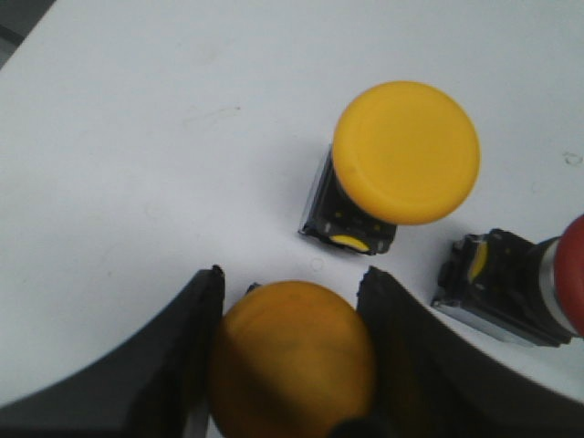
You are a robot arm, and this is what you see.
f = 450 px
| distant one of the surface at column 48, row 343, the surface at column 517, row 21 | the surface at column 517, row 21 |
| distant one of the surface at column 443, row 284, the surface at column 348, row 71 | the surface at column 348, row 71 |
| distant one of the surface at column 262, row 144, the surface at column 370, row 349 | the surface at column 262, row 144 |
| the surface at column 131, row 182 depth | 7.1 in |
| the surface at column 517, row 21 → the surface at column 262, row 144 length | 5.6 in |
